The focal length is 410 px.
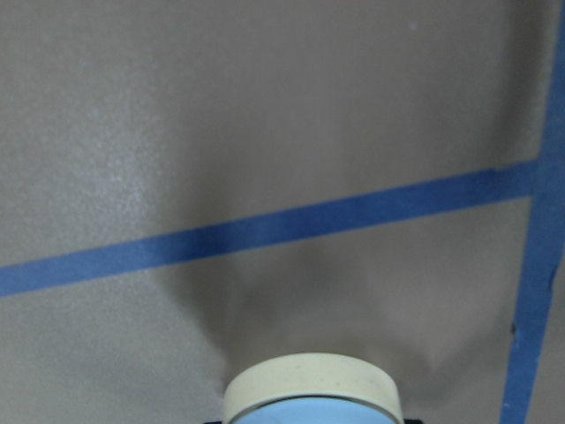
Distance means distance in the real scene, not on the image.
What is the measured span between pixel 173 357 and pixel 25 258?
0.214 feet

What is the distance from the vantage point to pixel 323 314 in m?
0.143

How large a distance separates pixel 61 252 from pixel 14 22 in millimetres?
66

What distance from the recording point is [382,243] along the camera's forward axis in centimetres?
12.3

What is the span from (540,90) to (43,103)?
0.115 meters

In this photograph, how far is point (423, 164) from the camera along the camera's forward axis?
4.15 inches

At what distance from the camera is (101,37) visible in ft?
0.282

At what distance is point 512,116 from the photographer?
0.319ft

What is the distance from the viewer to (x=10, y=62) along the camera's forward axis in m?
0.089

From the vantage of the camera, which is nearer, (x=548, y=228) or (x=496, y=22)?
(x=496, y=22)

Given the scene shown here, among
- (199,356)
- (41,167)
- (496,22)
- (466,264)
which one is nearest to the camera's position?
(496,22)

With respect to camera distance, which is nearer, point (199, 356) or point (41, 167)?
point (41, 167)

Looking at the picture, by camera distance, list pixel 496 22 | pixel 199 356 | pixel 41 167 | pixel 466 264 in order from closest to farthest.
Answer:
pixel 496 22, pixel 41 167, pixel 466 264, pixel 199 356

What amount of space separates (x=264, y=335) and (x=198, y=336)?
0.025m

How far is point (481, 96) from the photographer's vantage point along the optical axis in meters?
0.094

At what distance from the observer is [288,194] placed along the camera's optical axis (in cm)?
11.1

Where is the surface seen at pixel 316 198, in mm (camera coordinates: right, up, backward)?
(9, 4, -112)

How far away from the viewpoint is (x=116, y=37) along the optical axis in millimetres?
86

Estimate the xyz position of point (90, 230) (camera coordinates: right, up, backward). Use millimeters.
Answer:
(-56, -5, -119)

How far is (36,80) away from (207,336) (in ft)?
0.328

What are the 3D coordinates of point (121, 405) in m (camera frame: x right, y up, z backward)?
(-0.072, -0.085, -0.182)

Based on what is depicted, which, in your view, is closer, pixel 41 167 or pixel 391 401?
pixel 41 167

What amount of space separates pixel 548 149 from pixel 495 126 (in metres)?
0.017
